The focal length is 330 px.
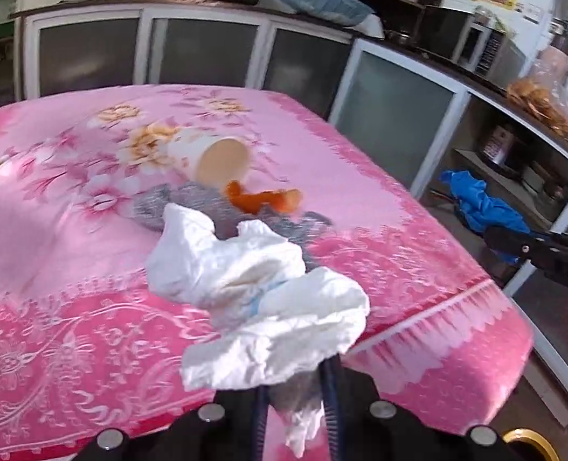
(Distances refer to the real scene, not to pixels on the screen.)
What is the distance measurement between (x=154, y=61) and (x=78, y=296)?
1.11 meters

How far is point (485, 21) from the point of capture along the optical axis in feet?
3.55

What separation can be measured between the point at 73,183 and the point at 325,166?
13.67 inches

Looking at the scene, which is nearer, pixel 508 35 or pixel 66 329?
pixel 66 329

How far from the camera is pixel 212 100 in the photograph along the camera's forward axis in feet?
2.01

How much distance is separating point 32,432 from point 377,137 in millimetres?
1493

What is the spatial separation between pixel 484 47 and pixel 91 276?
1551mm

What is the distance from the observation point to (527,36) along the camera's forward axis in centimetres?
108.5

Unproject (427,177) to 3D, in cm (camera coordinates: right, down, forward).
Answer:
(56.5, -22.1, 121.8)

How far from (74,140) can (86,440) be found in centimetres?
39.4

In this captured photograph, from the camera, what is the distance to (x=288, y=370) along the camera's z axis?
0.09 m

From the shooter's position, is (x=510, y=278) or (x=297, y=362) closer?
(x=297, y=362)

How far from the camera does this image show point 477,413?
0.23 meters

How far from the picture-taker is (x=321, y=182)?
44.9 cm

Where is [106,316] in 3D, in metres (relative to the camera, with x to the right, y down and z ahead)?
(-0.129, 0.059, 0.210)

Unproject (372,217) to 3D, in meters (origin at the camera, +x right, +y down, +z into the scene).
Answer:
(0.111, -0.017, 0.410)

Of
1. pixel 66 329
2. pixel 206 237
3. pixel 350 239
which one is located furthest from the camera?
pixel 350 239

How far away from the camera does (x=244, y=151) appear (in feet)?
1.16

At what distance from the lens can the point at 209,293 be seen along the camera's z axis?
10.5 centimetres

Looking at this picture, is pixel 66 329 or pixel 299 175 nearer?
pixel 66 329

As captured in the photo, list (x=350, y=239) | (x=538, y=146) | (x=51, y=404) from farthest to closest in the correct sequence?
(x=538, y=146) → (x=350, y=239) → (x=51, y=404)

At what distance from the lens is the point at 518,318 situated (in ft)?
1.11

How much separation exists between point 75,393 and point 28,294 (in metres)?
0.10
